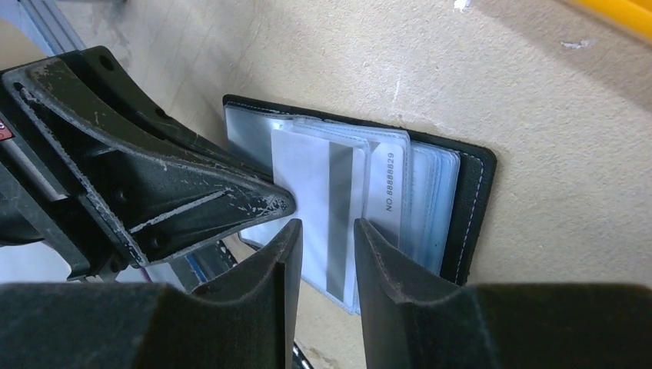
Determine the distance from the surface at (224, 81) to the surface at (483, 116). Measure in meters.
~0.157 meters
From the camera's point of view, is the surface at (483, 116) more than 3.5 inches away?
yep
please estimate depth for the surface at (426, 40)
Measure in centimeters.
~12.0 centimeters
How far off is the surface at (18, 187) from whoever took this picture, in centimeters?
~13.1 centimeters
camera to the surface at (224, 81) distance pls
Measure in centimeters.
~20.8 centimeters
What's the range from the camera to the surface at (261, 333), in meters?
~0.062 meters
